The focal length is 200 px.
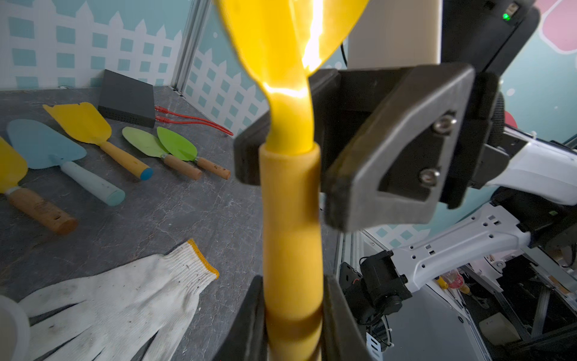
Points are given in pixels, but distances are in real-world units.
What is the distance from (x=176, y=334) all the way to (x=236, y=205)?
251 millimetres

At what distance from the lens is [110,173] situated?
35.5cm

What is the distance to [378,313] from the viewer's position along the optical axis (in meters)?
0.400

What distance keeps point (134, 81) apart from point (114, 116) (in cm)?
15.4

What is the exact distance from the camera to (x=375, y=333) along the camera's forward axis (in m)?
0.427

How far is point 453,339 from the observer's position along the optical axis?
0.574 m

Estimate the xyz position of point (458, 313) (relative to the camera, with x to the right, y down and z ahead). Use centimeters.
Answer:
(56.6, 44.3, 68.3)

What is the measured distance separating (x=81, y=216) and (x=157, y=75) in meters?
0.521

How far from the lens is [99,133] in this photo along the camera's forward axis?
38.8cm

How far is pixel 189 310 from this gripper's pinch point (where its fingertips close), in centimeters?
25.5

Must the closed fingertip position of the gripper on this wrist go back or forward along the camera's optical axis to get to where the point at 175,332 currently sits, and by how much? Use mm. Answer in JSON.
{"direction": "forward", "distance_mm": 152}

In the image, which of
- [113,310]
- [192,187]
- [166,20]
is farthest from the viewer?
[166,20]

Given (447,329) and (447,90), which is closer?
(447,90)

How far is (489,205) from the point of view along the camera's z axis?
352mm

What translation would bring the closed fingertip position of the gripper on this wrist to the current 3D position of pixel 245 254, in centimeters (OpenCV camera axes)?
(-9.0, 9.4, 29.5)

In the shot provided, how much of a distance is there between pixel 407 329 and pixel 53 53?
974mm

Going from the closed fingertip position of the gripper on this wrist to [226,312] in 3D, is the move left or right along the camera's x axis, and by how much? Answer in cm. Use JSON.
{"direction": "left", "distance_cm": 9.9}

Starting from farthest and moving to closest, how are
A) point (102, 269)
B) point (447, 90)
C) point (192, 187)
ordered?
point (192, 187), point (102, 269), point (447, 90)

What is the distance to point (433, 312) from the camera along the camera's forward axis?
2.002 ft

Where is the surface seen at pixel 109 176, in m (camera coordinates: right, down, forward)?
(-0.317, 0.003, 0.351)

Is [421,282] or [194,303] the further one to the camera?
[421,282]

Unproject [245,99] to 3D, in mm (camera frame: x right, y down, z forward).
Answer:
(-156, -239, 684)

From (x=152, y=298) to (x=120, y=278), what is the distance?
0.047 metres

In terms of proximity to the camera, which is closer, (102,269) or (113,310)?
(113,310)

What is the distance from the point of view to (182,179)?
434 mm

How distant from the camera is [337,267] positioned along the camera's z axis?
0.504m

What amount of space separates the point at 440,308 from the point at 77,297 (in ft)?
2.884
